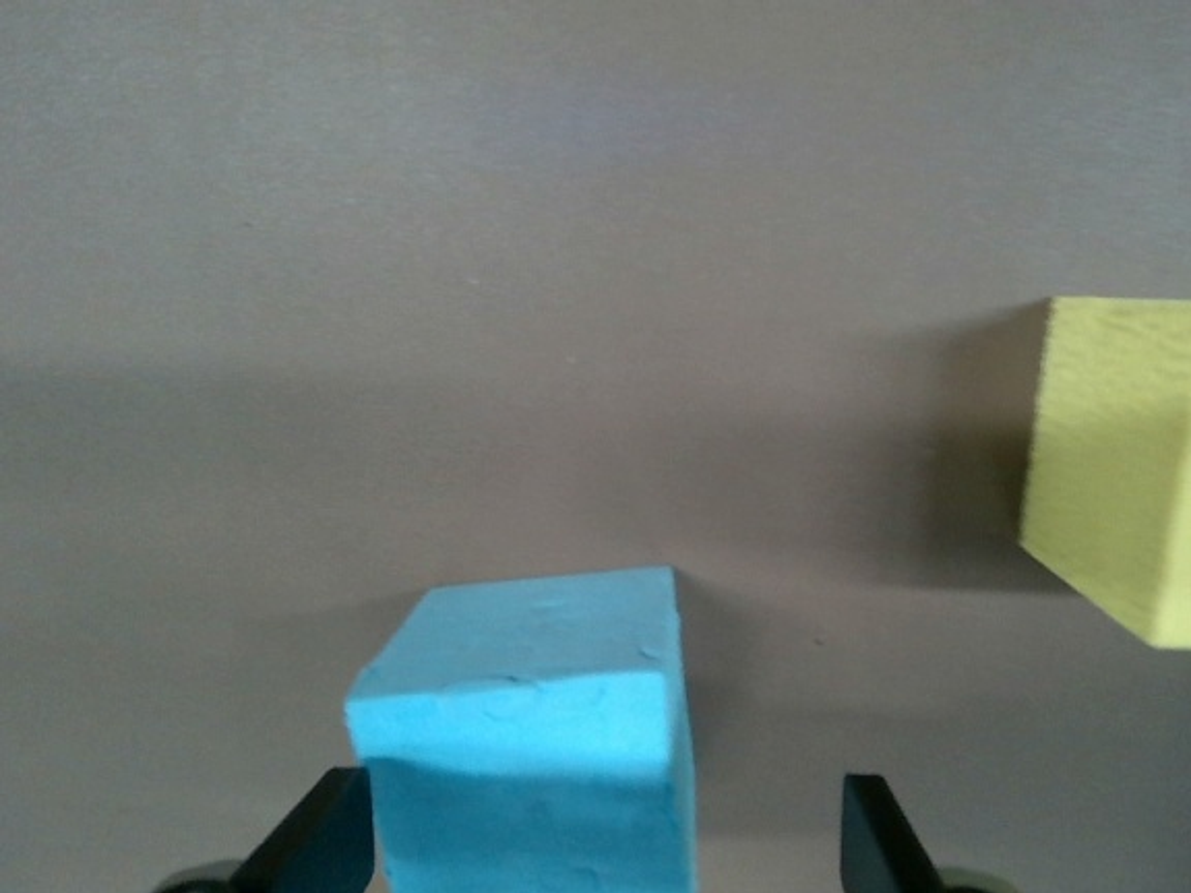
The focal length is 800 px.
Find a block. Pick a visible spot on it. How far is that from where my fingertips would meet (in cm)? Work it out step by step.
Where the fingertips would meet: pixel (614, 790), depth ≈ 16.4 cm
Block: pixel (1173, 490), depth ≈ 13.3 cm
Ahead = object depth - fingertip depth = 13.3 - 16.4 = -3.1 cm
Right of the fingertips ≈ 9.6 cm
Down from the fingertips ≈ -6.1 cm
Straight-line distance = √(ahead² + right² + down²) = √((-3.1)² + 9.6² + (-6.1)²) = 11.8 cm
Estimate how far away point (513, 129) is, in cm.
17.3
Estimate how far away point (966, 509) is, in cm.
19.4
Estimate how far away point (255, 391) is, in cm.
18.9
